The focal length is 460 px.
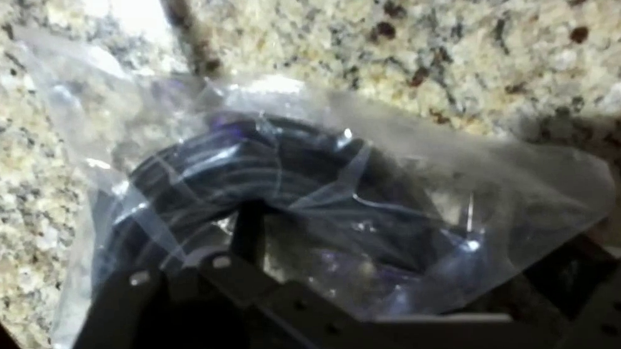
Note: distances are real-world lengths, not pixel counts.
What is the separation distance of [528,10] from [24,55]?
178 millimetres

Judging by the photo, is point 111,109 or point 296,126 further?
point 111,109

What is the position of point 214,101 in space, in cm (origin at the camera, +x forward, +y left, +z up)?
(16.2, 3.4, 2.6)

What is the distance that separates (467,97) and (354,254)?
66mm

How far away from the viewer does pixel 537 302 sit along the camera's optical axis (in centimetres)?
16.5

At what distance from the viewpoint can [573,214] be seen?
14.3cm

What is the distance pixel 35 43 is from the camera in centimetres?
17.0

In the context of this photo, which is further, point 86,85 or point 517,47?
point 86,85

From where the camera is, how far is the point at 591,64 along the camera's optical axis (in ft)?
0.476

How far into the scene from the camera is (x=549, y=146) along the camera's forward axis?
5.93 inches

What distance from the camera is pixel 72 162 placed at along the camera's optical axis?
0.177 m

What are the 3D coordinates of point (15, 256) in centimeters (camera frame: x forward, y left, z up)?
(19.1, 12.3, -3.4)

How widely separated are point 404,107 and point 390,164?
0.020m

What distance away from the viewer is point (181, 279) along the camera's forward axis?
0.115 m

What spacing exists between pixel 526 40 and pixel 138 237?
14.1cm

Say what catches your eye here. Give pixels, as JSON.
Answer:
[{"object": "crinkled clear plastic wrapper", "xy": [290, 173]}]

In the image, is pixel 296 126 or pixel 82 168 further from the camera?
pixel 82 168

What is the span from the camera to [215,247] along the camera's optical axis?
15.6 cm
